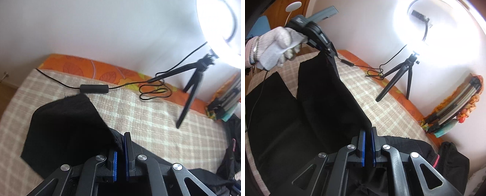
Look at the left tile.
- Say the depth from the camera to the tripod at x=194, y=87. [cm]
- 23.4 centimetres.
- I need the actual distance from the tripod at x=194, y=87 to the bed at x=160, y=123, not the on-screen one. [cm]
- 12.6 centimetres.
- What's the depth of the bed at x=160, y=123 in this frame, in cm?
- 27.0 centimetres.
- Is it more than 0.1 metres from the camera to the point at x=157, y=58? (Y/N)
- Y.
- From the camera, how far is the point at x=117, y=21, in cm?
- 25.4 centimetres.
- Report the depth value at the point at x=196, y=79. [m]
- 0.231 metres.
